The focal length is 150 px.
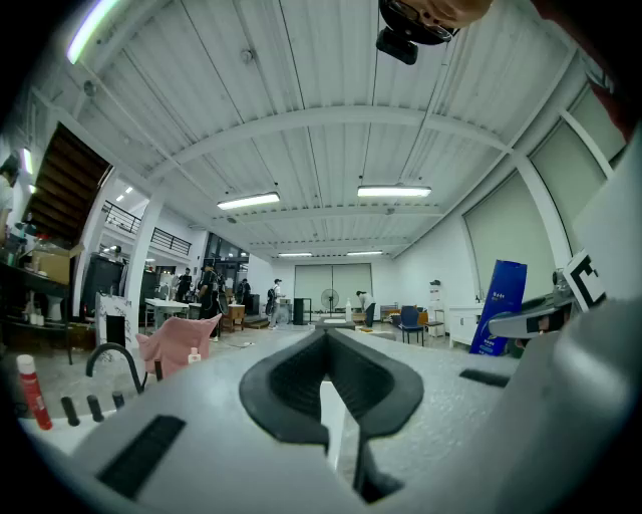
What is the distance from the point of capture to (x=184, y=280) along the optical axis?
318.9 cm

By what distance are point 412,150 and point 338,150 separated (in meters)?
0.955

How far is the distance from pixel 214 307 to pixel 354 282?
4369 mm

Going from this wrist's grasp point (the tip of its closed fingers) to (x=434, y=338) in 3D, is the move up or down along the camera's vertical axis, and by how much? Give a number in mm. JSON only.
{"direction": "down", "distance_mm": 1953}

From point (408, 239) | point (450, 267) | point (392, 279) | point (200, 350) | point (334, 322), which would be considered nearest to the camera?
point (200, 350)

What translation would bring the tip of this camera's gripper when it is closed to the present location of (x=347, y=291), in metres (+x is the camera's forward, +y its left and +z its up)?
(5.199, -0.903, -1.359)

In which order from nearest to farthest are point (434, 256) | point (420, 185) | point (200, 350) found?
1. point (200, 350)
2. point (420, 185)
3. point (434, 256)

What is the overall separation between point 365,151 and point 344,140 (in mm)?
339

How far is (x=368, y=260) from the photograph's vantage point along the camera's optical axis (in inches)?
217.61

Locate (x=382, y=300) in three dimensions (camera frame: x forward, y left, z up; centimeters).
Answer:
(523.4, -222.9, -178.3)

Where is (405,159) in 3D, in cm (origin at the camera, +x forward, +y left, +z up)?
(183.1, -121.0, 135.5)

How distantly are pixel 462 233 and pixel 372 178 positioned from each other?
232.2 centimetres

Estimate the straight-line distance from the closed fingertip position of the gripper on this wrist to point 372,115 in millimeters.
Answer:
1829

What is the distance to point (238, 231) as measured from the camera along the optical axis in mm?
4184

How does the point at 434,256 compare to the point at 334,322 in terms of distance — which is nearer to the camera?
the point at 334,322

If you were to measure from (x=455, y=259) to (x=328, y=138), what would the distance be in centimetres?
348.3

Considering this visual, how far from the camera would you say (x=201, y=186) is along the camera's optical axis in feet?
6.866

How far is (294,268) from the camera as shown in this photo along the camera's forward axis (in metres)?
5.640

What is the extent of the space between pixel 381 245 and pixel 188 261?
878.4cm

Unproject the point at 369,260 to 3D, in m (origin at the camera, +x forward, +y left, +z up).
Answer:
(5.558, -1.786, -0.305)

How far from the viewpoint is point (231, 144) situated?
5.170 feet

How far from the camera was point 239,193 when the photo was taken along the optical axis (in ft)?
8.458

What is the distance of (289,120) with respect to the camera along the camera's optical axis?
4.146 ft

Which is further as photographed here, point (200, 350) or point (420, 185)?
point (420, 185)

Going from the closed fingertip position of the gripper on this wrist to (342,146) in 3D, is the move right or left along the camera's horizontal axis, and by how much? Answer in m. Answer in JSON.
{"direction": "right", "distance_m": 0.256}

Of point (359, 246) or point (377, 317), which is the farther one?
point (377, 317)

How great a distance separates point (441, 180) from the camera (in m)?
2.110
